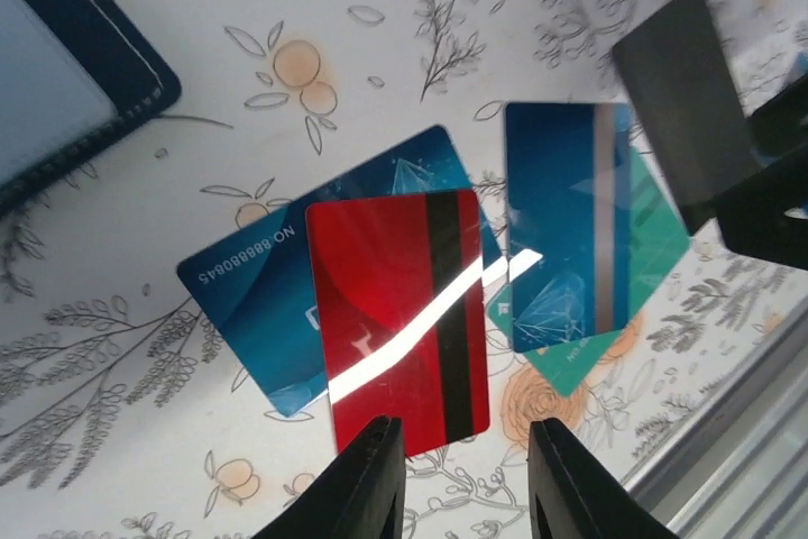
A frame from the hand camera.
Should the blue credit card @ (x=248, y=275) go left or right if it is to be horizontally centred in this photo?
right
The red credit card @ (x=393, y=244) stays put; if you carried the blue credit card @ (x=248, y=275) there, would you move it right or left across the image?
right
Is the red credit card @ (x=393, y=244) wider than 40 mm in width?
yes
